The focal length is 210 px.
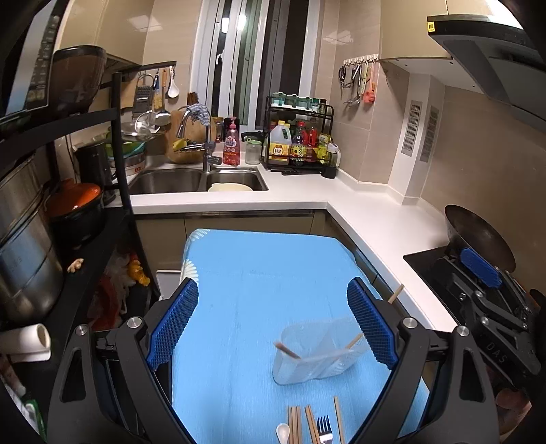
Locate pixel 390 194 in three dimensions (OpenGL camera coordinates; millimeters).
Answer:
(643, 153, -1015)

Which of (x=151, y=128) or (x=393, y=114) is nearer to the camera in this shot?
(x=393, y=114)

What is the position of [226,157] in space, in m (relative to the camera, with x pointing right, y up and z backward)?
(-0.271, 0.372, -1.160)

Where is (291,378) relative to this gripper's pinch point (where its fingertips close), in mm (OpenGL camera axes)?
(32, -234, -155)

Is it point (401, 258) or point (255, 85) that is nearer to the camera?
point (401, 258)

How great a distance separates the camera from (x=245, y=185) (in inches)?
43.71

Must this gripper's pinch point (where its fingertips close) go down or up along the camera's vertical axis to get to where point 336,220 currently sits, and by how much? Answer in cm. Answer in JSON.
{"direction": "up", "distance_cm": 4.2}

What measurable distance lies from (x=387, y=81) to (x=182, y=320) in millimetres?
1123

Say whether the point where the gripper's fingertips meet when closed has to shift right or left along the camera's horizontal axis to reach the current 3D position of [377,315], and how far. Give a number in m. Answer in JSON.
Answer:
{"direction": "right", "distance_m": 0.046}

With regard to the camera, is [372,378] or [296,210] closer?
[372,378]

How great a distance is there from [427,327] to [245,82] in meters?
1.464

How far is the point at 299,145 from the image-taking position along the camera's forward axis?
1131 mm

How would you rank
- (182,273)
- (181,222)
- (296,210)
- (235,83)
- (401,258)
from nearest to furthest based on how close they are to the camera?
(182,273) < (401,258) < (181,222) < (296,210) < (235,83)

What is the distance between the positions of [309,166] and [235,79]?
73.2cm

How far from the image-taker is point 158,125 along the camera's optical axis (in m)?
0.956

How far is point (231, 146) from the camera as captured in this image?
1.128 metres

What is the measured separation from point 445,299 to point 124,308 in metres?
1.139

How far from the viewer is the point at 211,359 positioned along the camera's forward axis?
328 millimetres

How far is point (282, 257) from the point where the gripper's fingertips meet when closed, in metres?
0.472

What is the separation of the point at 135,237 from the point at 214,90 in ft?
3.244

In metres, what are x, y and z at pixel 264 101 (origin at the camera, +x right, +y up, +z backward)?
(-0.057, 0.773, -1.189)

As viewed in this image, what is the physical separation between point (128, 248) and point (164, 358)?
89.8cm

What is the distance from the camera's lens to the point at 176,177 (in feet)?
3.574

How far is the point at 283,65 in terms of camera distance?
42.28 inches

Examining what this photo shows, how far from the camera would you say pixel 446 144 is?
2.401 feet

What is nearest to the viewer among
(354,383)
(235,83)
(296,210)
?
(354,383)

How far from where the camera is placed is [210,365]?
317 millimetres
